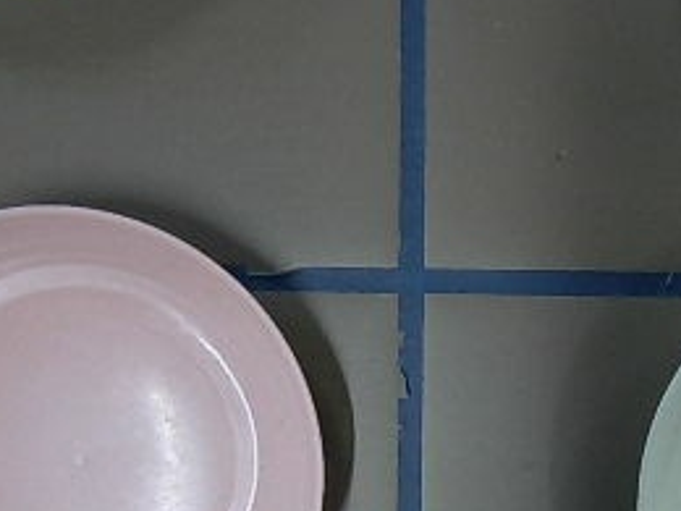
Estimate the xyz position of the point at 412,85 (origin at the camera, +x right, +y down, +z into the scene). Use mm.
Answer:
(29, -66, 488)

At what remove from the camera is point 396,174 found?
49.0 cm

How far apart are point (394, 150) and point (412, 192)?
18 millimetres

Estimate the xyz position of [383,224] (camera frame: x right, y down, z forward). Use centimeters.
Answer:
(1.7, -1.2, 49.1)

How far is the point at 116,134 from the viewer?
50.8 cm

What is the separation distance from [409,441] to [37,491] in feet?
0.51

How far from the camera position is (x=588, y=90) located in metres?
0.48

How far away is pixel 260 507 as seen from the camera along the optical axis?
498 mm

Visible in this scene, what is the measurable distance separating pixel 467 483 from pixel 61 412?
0.17m

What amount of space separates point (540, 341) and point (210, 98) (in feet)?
0.53

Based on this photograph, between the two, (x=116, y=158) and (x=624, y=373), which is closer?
(x=624, y=373)

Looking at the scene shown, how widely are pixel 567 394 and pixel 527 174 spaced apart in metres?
0.09

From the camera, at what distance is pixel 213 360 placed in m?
0.50

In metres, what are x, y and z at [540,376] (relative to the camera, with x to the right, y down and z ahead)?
(0.080, 0.048, 0.481)

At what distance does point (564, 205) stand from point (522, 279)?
3.3 centimetres

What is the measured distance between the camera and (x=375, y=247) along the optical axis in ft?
1.61

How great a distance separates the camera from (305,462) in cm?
48.8

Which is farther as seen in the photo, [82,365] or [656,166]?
[82,365]

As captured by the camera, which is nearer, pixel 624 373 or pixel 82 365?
pixel 624 373

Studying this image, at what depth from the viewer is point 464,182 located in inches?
19.09

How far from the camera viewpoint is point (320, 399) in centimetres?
49.7
